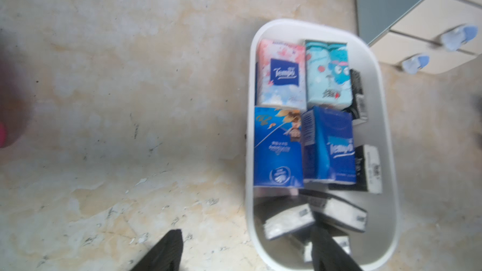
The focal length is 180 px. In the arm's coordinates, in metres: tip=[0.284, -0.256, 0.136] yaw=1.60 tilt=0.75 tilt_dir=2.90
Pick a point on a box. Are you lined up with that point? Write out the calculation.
Box: at (329, 151)
Spot straight below the gripper: (225, 208)
Error right in the image ≈ 0.096 m
Error up in the image ≈ 0.055 m
Image right, in the arm's axes = (cos(yaw), sin(yaw)) = (cos(1.60), sin(1.60)) = (-0.029, 1.000)
Image up, in the arm's axes = (-sin(yaw), cos(yaw)) = (-1.000, -0.029)
Move = error right · image right + error up · image up = 0.096 · (-0.029, 1.000) + 0.055 · (-1.000, -0.029) = (-0.058, 0.094) m
Goal = tip + move = (0.284, -0.256) + (-0.058, 0.094) = (0.226, -0.162) m
Length of the move = √((-0.058)² + 0.094²) = 0.110 m
Lined up (within 0.02 m)? 0.110 ≥ 0.02, so no
